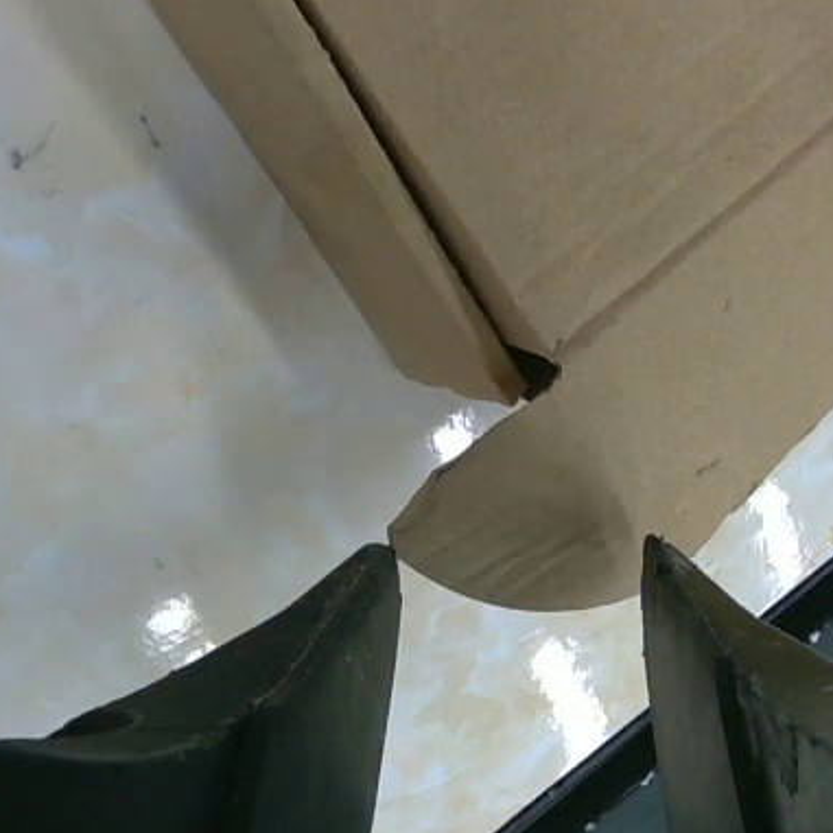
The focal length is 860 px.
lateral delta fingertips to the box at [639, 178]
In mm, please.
Right: 21 mm
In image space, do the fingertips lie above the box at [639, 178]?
No
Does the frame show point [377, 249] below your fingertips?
No
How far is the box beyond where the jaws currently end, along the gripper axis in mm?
50 mm
